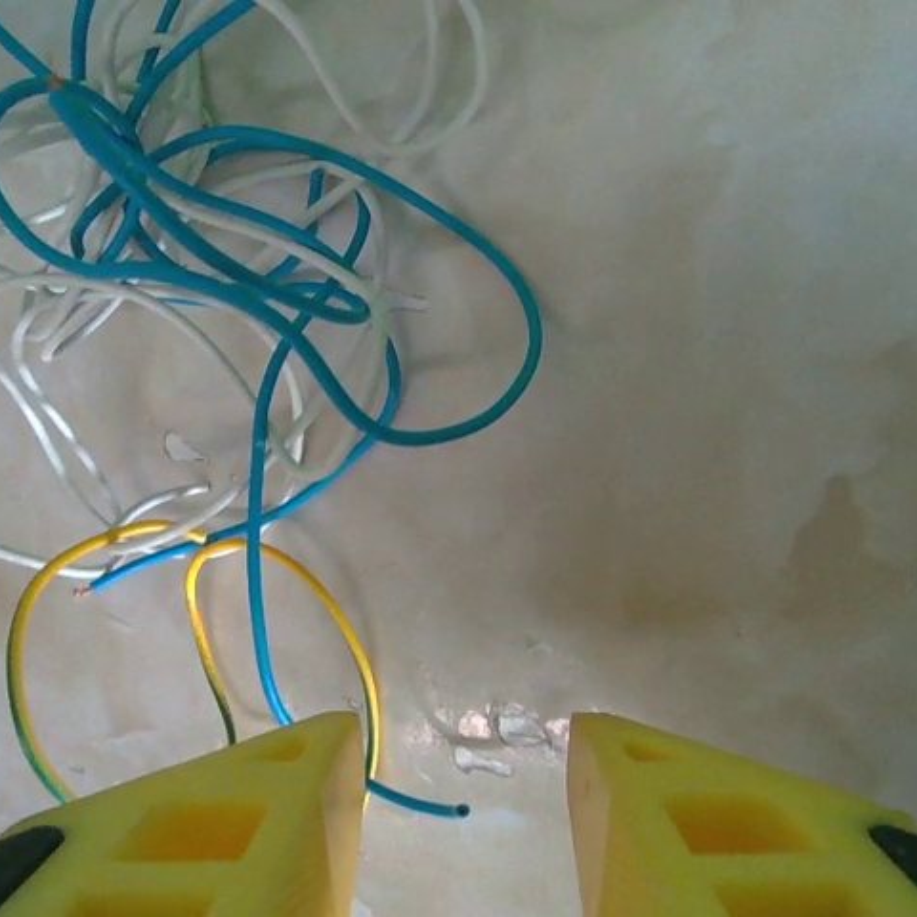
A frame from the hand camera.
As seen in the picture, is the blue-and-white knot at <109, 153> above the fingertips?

yes

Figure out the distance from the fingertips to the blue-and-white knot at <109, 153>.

0.090 m

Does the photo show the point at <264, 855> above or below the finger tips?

below

